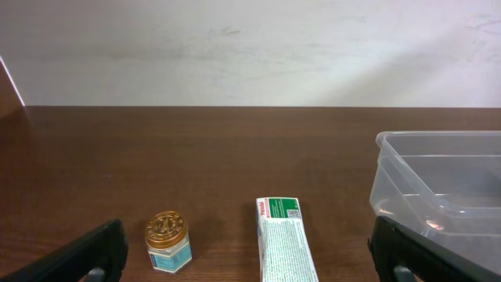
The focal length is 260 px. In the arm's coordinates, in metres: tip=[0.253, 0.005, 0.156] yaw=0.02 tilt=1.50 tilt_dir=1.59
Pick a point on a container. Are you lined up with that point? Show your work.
Container: pixel (421, 183)
Where the gripper would land, going straight down: below the image
Error right in the image ≈ 0.155 m
Error up in the image ≈ 0.112 m
Image right, in the arm's axes = (cos(yaw), sin(yaw)) = (cos(0.02), sin(0.02)) = (1.000, 0.020)
Image up, in the arm's axes = (-sin(yaw), cos(yaw)) = (-0.020, 1.000)
Move = error right × image right + error up × image up = 0.155 × (1.000, 0.020) + 0.112 × (-0.020, 1.000) = (0.153, 0.115) m
Goal = tip + move = (0.253, 0.005) + (0.153, 0.115) = (0.406, 0.120) m
Distance to move = √(0.153² + 0.115²) = 0.191 m
Lined up (within 0.02 m)? 0.191 ≥ 0.02, so no
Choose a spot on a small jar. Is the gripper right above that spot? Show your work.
Small jar: pixel (167, 240)
Where the gripper would land, going straight down: below the image
Error right in the image ≈ -0.075 m
Error up in the image ≈ 0.092 m
Image right, in the arm's axes = (cos(yaw), sin(yaw)) = (cos(0.02), sin(0.02)) = (1.000, 0.020)
Image up, in the arm's axes = (-sin(yaw), cos(yaw)) = (-0.020, 1.000)
Move = error right × image right + error up × image up = -0.075 × (1.000, 0.020) + 0.092 × (-0.020, 1.000) = (-0.077, 0.090) m
Goal = tip + move = (0.253, 0.005) + (-0.077, 0.090) = (0.176, 0.095) m
Distance to move = √((-0.077)² + 0.090²) = 0.118 m
Lined up (within 0.02 m)? 0.118 ≥ 0.02, so no
